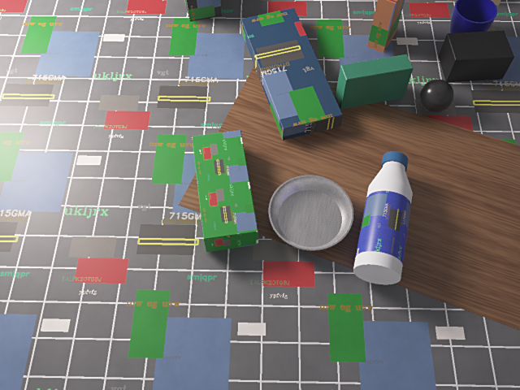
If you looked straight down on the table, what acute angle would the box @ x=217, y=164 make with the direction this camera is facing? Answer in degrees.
8 degrees

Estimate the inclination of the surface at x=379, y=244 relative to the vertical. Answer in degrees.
78 degrees

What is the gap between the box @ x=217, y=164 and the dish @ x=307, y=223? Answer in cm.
1.6cm

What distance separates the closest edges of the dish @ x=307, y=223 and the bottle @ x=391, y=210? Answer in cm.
1.0cm

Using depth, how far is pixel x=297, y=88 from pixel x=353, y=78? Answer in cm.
7.6cm

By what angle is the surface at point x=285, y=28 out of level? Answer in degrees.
0 degrees

